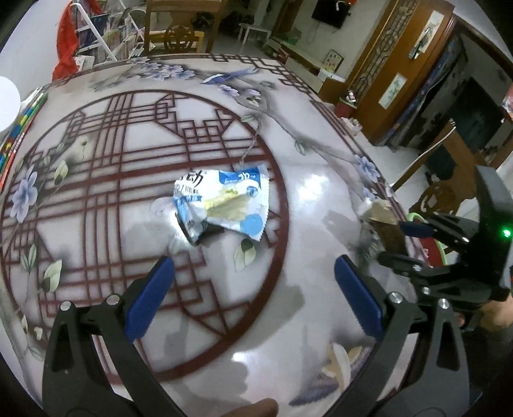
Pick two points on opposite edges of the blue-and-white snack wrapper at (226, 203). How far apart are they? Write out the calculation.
Real size ~ 8.7 cm
Opposite edges: (175, 205), (268, 202)
Size in pixels = sqrt((268 - 175)**2 + (205 - 202)**2) = 93 px
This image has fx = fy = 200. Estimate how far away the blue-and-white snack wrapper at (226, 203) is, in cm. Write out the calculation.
Distance from the camera = focal length * real size / size in pixels = 200 * 8.7 / 93 = 18.7 cm
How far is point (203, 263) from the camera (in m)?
0.168
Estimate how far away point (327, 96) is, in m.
2.247
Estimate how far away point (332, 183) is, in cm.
27.2
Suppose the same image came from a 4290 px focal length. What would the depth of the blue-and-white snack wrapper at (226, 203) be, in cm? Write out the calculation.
Distance from the camera = focal length * real size / size in pixels = 4290 * 8.7 / 93 = 401.3 cm
